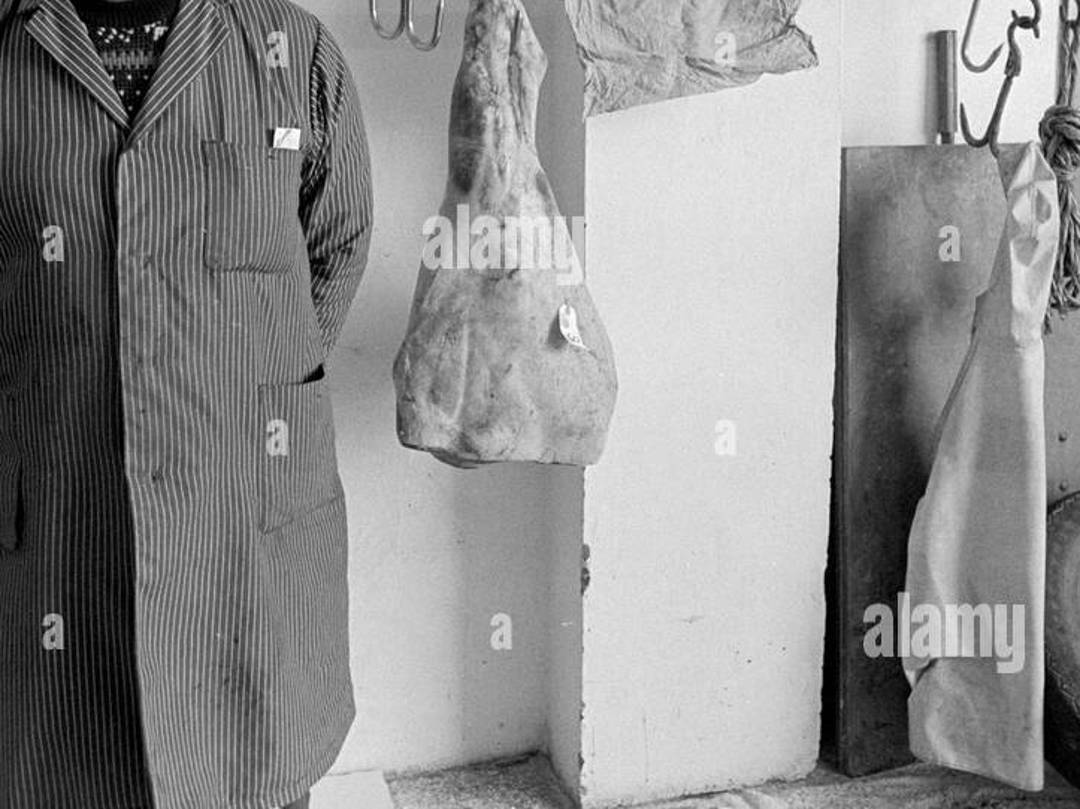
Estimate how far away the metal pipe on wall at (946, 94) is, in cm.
225.4
